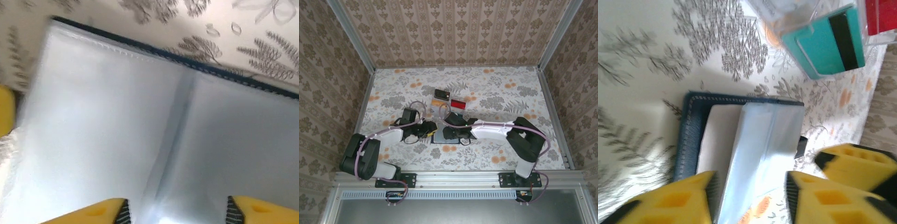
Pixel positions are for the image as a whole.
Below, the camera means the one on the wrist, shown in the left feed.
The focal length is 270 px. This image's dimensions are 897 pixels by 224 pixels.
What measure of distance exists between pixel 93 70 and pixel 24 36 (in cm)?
5.2

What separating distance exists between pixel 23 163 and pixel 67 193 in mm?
34

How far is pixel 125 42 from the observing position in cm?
13.6

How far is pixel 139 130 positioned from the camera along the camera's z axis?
5.02 inches

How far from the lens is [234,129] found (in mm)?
111

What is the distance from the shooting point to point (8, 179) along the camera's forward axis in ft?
0.548

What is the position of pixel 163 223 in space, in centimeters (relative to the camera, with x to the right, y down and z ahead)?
(0.6, 5.1, 12.3)

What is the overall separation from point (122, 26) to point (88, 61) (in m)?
0.025

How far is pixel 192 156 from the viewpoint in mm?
118

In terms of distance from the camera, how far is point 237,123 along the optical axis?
110 mm

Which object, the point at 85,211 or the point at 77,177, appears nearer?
the point at 85,211

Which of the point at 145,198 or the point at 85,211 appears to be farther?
the point at 145,198

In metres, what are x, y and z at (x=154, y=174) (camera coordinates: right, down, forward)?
(0.003, 0.029, 0.125)

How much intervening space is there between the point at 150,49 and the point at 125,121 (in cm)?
3.7

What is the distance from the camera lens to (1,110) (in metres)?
0.145

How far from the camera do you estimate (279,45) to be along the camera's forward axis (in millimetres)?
108

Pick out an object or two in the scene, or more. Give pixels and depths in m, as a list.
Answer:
- card holder [112, 114]: 0.133 m
